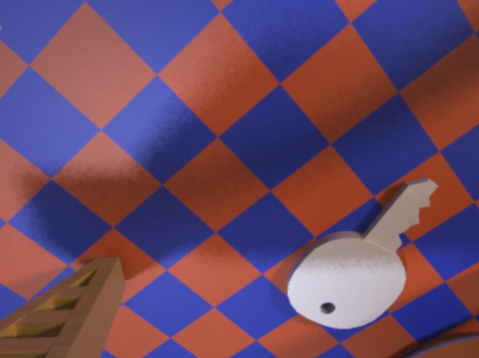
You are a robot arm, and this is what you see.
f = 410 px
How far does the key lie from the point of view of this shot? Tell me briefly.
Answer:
The key sits about 3.9 inches away.
